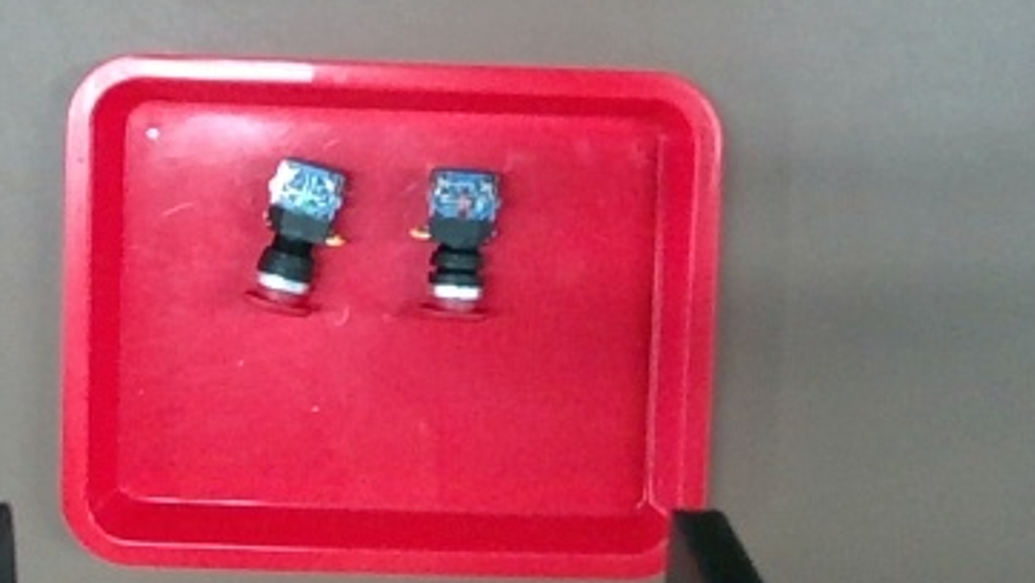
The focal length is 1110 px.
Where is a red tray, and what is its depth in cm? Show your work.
Location: (361, 432)
Edge pixels: (68, 308), (711, 328)
Size in pixels = sqrt((711 - 68)^2 + (328 - 308)^2) = 643 px
Real size ≈ 33.1 cm
Depth = focal length * real size / size in pixels = 1110 * 33.1 / 643 = 57.1 cm
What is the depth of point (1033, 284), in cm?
60.4
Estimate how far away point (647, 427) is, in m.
0.60
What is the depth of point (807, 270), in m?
0.60
